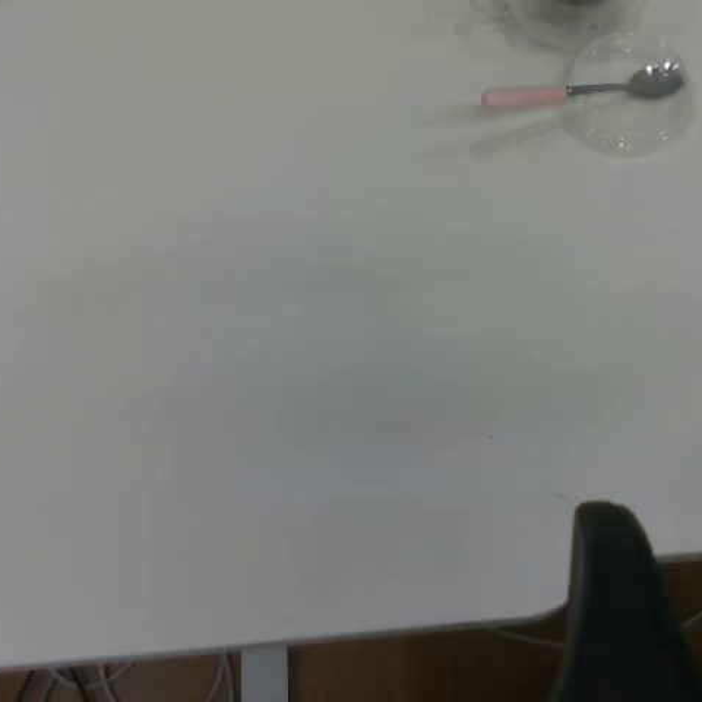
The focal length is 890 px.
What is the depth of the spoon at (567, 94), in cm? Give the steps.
Real span: about 12.8 cm
Opposite edges: (486, 107), (682, 76)
Apparent span = sqrt((682 - 486)^2 + (107 - 76)^2) = 198 px
Depth = focal length * real span / apparent span = 890 * 12.8 / 198 = 57.5 cm
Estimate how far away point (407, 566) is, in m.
0.46
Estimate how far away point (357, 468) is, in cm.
48.2
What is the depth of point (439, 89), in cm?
58.5
